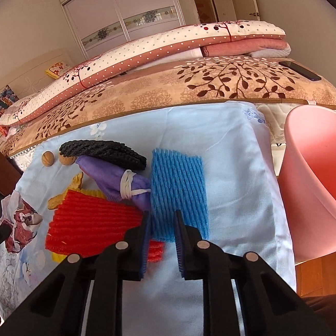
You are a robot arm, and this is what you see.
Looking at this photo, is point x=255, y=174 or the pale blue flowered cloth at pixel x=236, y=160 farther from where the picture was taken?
pale blue flowered cloth at pixel x=236, y=160
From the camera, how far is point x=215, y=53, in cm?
44.3
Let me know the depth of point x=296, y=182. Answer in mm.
129
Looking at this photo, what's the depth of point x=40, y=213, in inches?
7.7
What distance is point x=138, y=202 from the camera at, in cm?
14.0
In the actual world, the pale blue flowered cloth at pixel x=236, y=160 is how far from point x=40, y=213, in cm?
30.4
